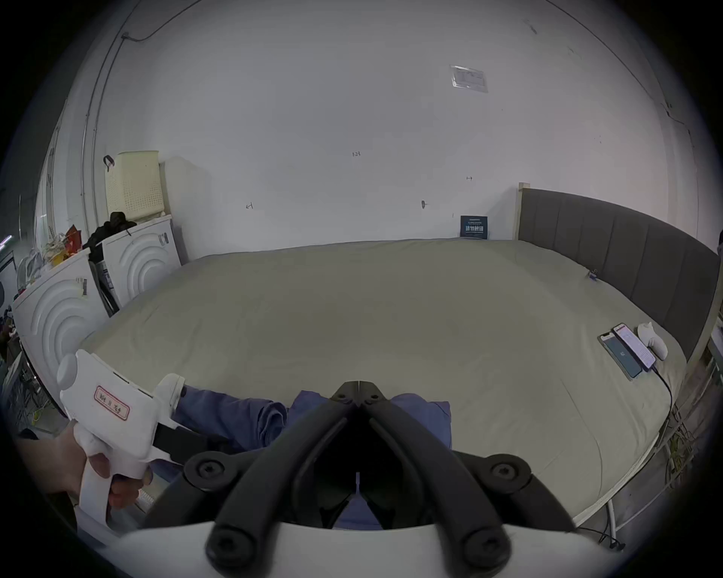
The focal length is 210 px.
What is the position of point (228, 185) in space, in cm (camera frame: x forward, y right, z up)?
(101.2, -79.0, 61.5)

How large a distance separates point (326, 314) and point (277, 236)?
87.2cm

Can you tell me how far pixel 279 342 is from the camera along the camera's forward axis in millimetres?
384

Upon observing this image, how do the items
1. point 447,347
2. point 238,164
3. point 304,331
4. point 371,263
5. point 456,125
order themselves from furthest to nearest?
point 238,164, point 456,125, point 371,263, point 304,331, point 447,347

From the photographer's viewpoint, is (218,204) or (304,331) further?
(218,204)

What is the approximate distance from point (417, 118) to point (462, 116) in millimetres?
265

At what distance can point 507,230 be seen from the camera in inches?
42.50

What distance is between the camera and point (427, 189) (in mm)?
1017

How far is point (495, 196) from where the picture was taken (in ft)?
3.287

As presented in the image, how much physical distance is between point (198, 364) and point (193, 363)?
0.048 feet

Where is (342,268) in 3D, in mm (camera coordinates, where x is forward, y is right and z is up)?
(723, -64, 70)

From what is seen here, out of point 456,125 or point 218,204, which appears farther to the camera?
point 218,204

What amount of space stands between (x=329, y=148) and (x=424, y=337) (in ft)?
3.370

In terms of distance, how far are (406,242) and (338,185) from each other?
1.511 ft

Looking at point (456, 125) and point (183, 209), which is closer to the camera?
point (456, 125)

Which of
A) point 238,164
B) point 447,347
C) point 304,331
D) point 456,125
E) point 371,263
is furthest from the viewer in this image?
point 238,164

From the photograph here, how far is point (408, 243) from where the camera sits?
38.46 inches

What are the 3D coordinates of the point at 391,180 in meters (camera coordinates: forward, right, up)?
(1.009, 0.152, 0.561)

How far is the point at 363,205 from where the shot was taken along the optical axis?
1070 mm

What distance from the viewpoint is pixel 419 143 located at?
91.3cm

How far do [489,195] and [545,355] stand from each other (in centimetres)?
105.1

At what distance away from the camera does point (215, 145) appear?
2.927 ft

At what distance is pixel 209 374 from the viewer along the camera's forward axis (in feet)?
0.993
